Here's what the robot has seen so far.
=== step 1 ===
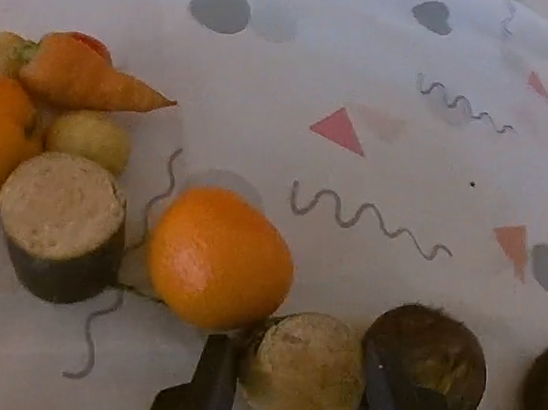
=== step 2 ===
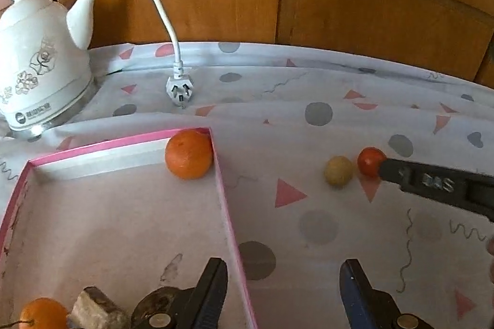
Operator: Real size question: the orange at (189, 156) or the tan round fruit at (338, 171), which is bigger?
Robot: The orange
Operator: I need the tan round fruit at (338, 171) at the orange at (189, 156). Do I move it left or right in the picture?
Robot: Left
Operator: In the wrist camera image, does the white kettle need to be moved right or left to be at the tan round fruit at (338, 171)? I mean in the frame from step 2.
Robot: Right
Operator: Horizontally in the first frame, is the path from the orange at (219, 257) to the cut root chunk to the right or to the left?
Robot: Left
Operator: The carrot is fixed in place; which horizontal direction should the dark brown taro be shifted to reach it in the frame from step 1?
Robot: Left
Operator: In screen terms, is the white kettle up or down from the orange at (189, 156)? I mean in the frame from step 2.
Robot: Up
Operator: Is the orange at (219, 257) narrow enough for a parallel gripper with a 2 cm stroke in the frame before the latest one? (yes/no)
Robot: No
